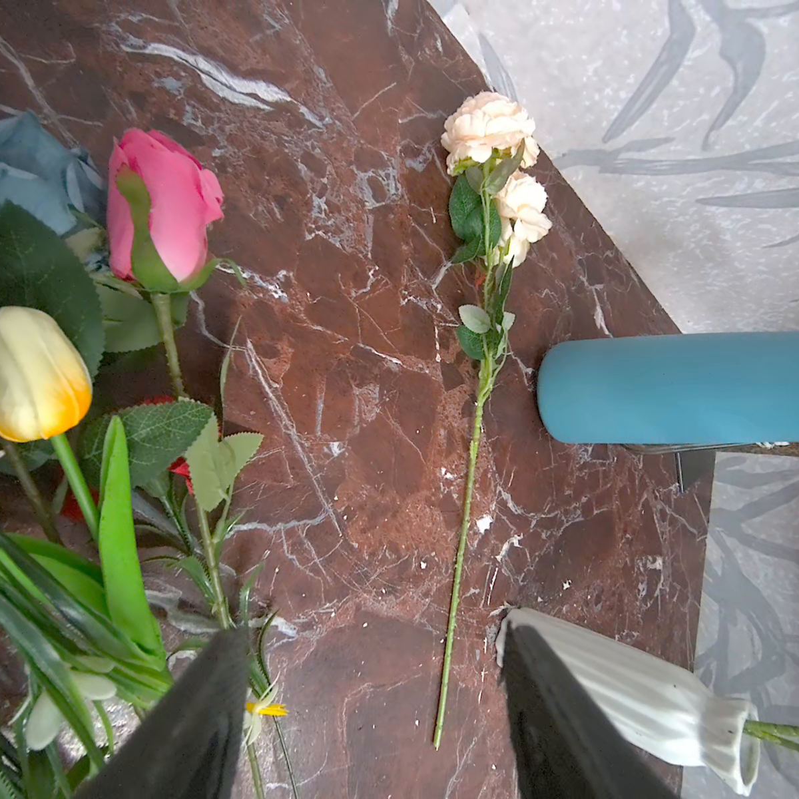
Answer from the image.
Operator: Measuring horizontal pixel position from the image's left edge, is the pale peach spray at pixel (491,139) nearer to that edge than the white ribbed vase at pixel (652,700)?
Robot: Yes.
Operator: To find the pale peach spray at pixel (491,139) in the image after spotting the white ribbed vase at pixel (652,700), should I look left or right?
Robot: Left.
